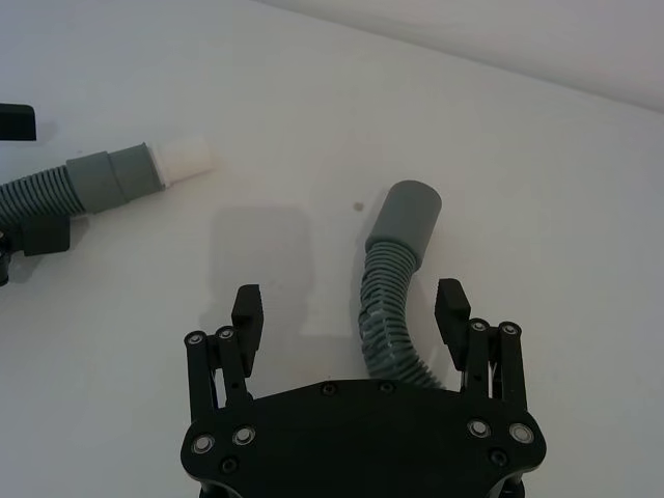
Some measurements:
Prompt: What's the as-the-crow-flies distance from the point at (397, 97) to the plain grey cuff at (408, 214)? Roughly is fine.
Response: 12 cm.

Prompt: Give the 3D distance separating the point at (260, 478) and the point at (36, 336). Roughly is fine.
Response: 13 cm.

Prompt: Work out how far the plain grey cuff at (408, 214) is from the camera's viewpoint. Roughly is fine.
Response: 19 cm.

Prompt: What is the distance between the camera and the point at (14, 208)? Roughly is fine.
Response: 18 cm.

